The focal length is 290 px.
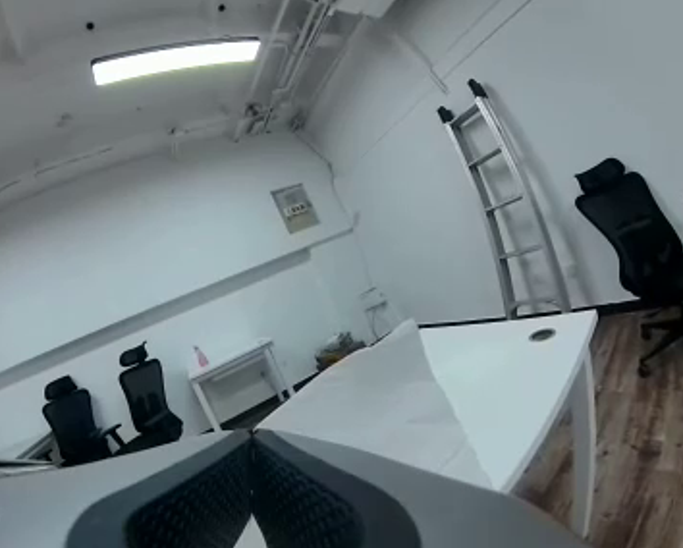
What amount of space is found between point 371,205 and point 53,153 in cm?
318.1

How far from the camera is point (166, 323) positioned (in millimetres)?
2298

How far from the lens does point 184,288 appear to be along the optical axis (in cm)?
238.3

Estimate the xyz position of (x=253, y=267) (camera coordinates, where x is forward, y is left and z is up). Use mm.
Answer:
(2775, 850, 73)

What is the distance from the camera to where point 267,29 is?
6.982 feet

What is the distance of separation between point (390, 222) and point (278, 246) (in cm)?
116.3

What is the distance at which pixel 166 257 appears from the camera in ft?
7.705

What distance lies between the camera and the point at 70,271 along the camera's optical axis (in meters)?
1.857

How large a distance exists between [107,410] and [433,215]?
3.384 metres

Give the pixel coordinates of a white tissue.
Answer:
(398,388)

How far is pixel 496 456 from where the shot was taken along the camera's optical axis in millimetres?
361

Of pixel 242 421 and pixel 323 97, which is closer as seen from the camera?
pixel 242 421

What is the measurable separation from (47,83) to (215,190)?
177.5 cm

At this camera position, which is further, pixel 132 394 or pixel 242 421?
pixel 242 421

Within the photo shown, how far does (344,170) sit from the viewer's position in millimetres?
3247

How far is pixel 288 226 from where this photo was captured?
120.30 inches

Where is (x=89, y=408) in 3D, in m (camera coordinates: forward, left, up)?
(1.695, 2.038, -1.142)

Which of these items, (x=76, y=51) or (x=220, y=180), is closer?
(x=76, y=51)
